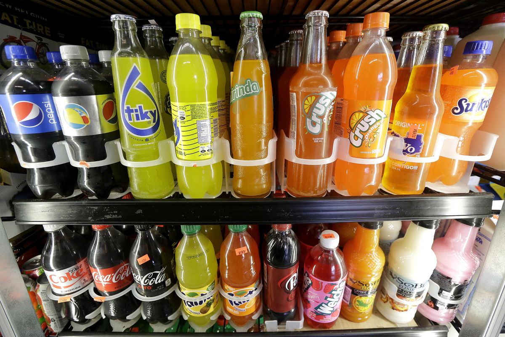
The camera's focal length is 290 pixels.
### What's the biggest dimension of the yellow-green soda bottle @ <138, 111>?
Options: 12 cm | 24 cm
24 cm

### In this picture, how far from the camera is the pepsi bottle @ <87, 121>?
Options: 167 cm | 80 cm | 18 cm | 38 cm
38 cm

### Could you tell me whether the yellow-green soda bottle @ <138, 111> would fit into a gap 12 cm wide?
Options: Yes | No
Yes

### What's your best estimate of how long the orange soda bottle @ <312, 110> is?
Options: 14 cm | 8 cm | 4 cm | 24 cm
24 cm

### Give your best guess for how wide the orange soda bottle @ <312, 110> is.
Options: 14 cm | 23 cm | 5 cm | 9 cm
5 cm

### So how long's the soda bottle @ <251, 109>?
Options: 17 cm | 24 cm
24 cm

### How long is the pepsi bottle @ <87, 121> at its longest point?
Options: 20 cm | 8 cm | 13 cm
20 cm

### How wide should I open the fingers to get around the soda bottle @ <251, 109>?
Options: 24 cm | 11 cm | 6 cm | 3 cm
6 cm

